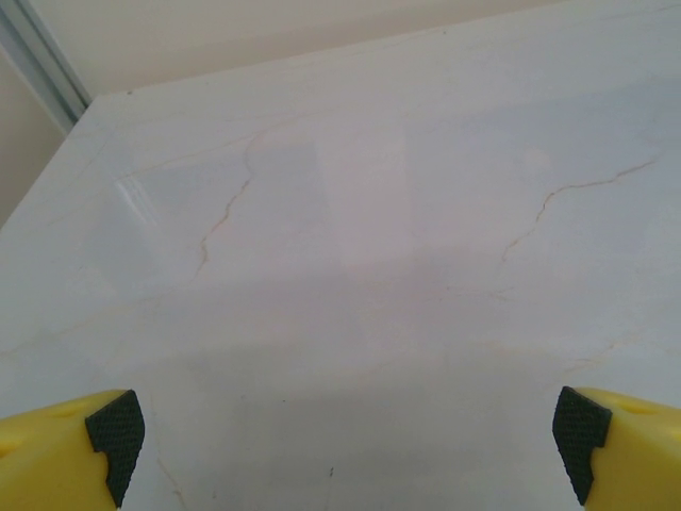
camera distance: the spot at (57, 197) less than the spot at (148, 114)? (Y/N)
Y

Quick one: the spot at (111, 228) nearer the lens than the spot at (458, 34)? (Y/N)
Y

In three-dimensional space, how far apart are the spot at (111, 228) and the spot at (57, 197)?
3.4 inches

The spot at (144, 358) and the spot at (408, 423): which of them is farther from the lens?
the spot at (144, 358)

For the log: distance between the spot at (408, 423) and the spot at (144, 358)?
5.6 inches

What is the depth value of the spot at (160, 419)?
7.8 inches

